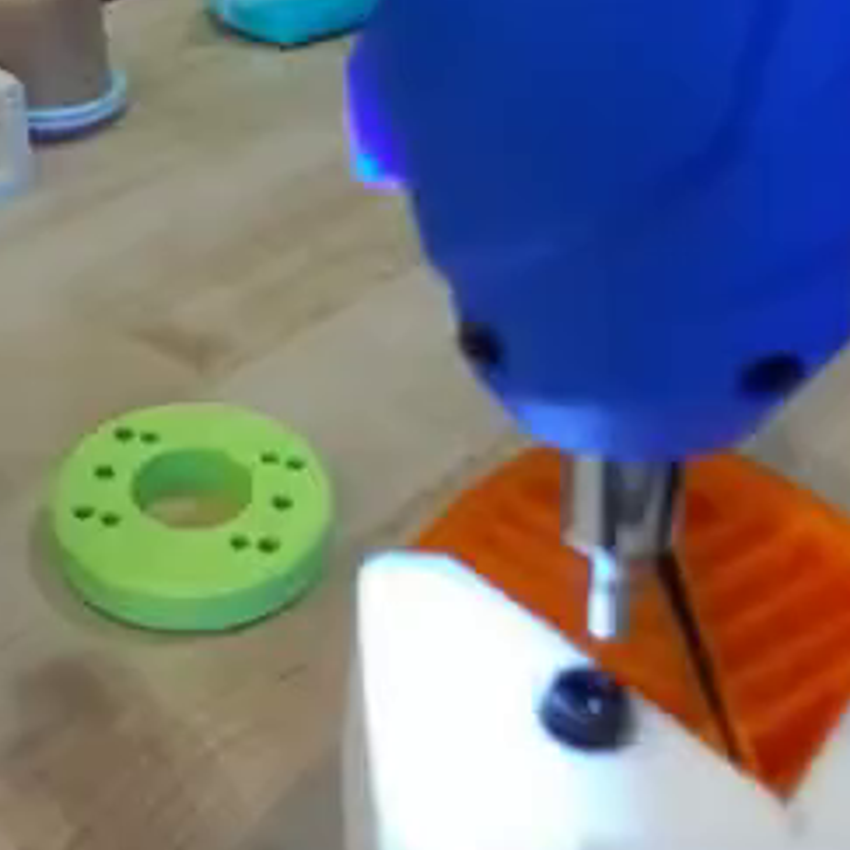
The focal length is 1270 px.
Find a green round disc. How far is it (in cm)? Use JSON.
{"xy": [194, 484], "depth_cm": 41.3}
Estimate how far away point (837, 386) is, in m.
0.485
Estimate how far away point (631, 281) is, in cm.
10.1
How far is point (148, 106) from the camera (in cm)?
64.9
